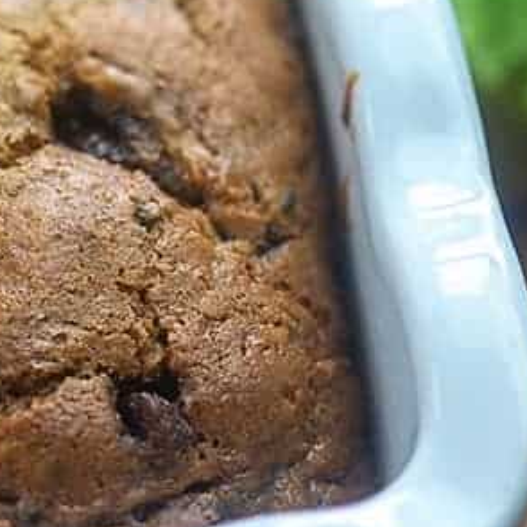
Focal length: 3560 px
camera range to the chocolate chip at (117, 138) ... 308 millimeters
the chocolate chip at (117, 138) maximum length ... 15 millimeters
